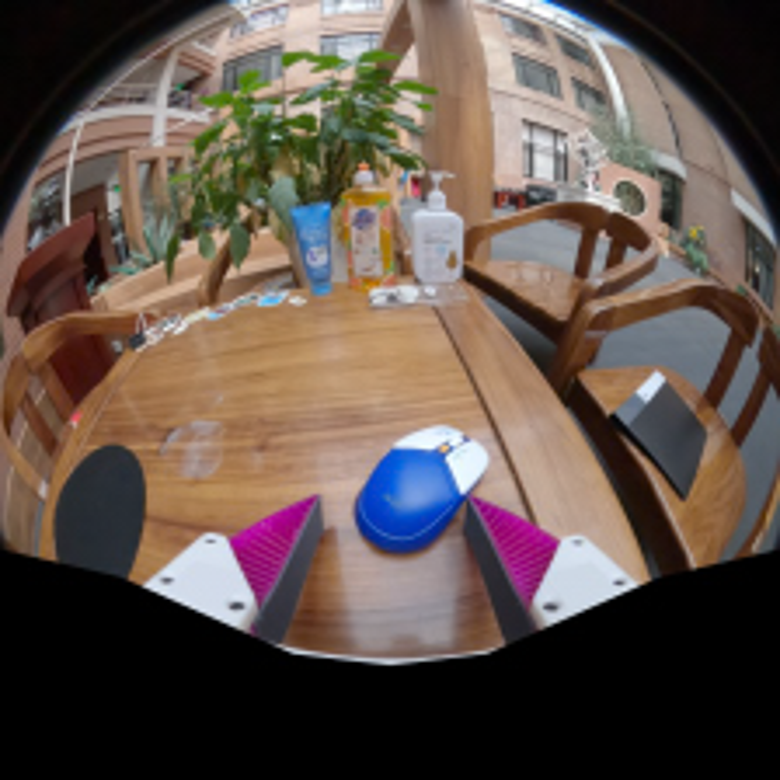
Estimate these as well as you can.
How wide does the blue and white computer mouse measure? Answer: 0.06 m
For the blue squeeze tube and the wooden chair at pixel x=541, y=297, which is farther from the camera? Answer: the wooden chair
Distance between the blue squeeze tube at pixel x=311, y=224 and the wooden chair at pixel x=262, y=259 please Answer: 1.25 m
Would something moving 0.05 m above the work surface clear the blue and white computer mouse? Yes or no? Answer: yes
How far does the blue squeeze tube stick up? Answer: 0.15 m
